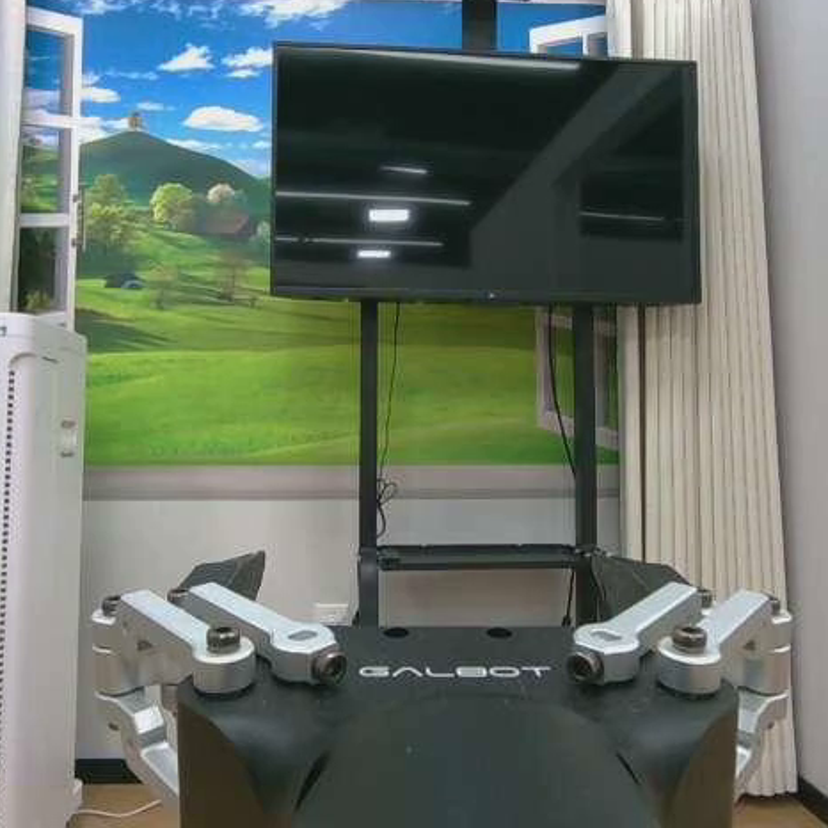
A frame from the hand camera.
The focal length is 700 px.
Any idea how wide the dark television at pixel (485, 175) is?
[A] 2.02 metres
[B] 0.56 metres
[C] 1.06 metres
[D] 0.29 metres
[B]
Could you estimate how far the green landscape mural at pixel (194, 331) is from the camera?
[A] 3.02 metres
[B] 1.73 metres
[B]
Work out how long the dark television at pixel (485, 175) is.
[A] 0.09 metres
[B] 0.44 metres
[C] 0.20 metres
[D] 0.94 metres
[D]
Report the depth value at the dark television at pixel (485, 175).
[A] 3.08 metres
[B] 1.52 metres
[B]
